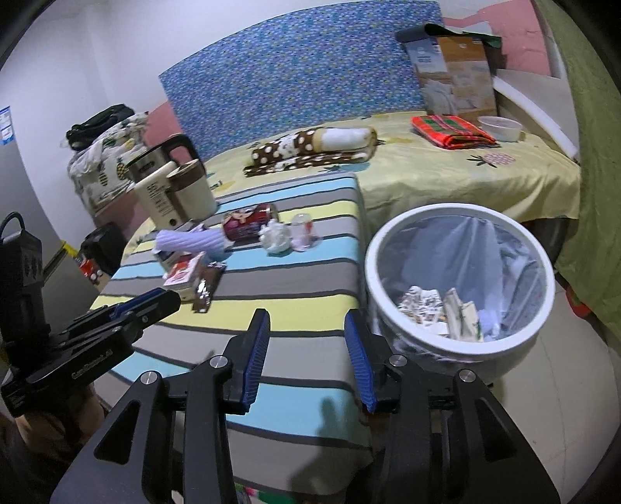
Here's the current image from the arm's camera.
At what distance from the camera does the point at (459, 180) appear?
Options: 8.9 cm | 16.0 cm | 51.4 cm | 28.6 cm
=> 51.4 cm
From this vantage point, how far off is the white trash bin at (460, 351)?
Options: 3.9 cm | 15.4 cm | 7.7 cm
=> 15.4 cm
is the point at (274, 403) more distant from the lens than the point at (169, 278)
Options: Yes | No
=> No
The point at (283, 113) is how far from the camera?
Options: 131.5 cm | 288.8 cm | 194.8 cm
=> 131.5 cm
